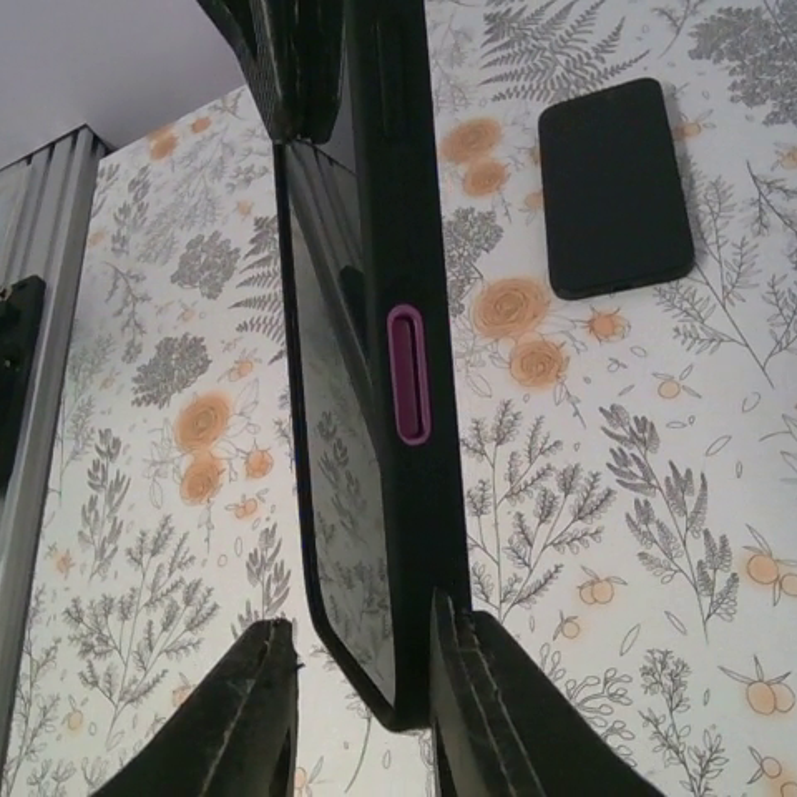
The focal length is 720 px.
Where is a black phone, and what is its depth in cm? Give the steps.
Location: (615, 200)
Edges: (544, 201), (678, 175)
Span in pixels = √((678 − 544)² + (201 − 175)²) = 136 px
True span ≈ 7.0 cm
Depth = focal length × true span ÷ span in pixels = 720 × 7.0 ÷ 136 = 37.1 cm
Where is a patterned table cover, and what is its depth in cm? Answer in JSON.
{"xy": [761, 435], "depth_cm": 29.9}
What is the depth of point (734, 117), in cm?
38.9
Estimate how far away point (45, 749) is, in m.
0.368
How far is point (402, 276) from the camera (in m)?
0.098
